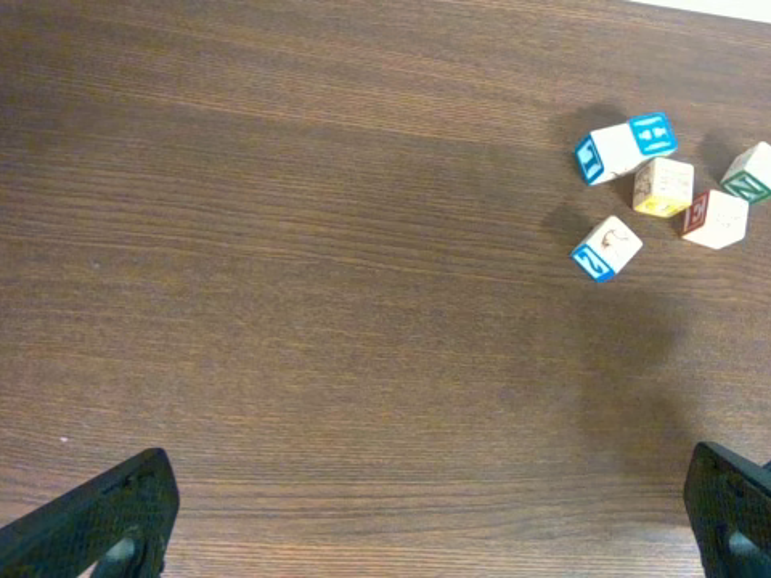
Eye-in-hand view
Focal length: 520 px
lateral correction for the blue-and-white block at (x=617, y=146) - right
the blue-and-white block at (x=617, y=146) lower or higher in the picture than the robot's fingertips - higher
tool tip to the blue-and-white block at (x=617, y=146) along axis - 30.8 centimeters
